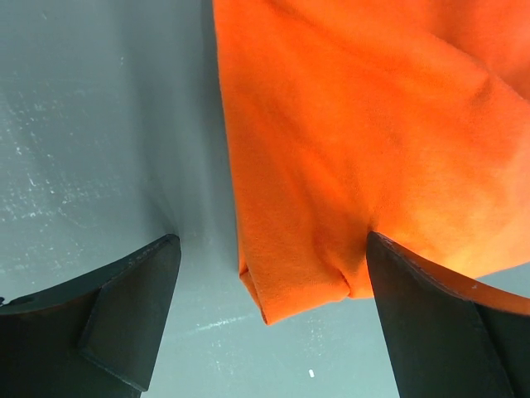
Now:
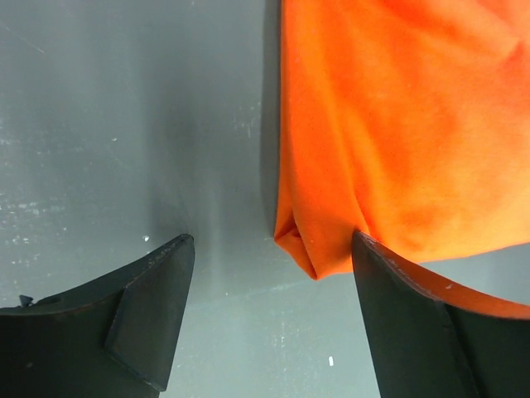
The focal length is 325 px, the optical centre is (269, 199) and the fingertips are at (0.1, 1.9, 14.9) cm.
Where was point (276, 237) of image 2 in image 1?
[240, 273]
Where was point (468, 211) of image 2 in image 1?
[438, 248]
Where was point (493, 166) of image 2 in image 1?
[464, 205]
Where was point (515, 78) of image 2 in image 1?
[483, 116]
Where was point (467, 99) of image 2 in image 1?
[430, 138]
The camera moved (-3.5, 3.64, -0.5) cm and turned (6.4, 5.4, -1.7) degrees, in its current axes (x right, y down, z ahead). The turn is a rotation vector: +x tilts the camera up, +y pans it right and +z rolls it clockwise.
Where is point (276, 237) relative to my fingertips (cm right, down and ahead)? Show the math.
Same point in image 1: (240, 273)
Lens distortion: small
Without the rotation = (240, 273) rotated by (-6.4, -5.4, 1.7) degrees = (204, 312)
Parallax in y = 312 − 237 = 75 px
Pixels from centre = 312 − 199 = 113 px
Depth = (focal length × move down − pixels from centre × move ahead) ÷ parallax = (325 × 3.64 − 113 × (-0.5)) ÷ 75 = (1183 − (-56.5)) ÷ 75 = 1239.5 ÷ 75 = 16.5 cm
Right of the camera = (x − centre x) × depth ÷ focal length = (276 − 269) × 16.5 ÷ 325 = 0.4 cm
Down from the camera = (y − centre y) × depth ÷ focal length = (237 − 199) × 16.5 ÷ 325 = 1.9 cm
Offset = (right, down, depth) − fingertips = (0.4, 1.9, 16.5) − (0.1, 1.9, 14.9) = (0.3, 0.0, 1.6) cm
Between the fingers? maybe
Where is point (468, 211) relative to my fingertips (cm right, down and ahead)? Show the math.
Same point in image 1: (438, 248)
Lens distortion: small
Without the rotation = (438, 248) rotated by (-6.4, -5.4, 1.7) degrees = (402, 287)
Parallax in y = 287 − 211 = 76 px
Pixels from centre = 287 − 199 = 88 px
Depth = (focal length × move down − pixels from centre × move ahead) ÷ parallax = (325 × 3.64 − 88 × (-0.5)) ÷ 76 = (1183 − (-44)) ÷ 76 = 1227 ÷ 76 = 16.1 cm
Right of the camera = (x − centre x) × depth ÷ focal length = (468 − 269) × 16.1 ÷ 325 = 9.9 cm
Down from the camera = (y − centre y) × depth ÷ focal length = (211 − 199) × 16.1 ÷ 325 = 0.6 cm
Offset = (right, down, depth) − fingertips = (9.9, 0.6, 16.1) − (0.1, 1.9, 14.9) = (9.8, -1.3, 1.2) cm
Between the fingers? no
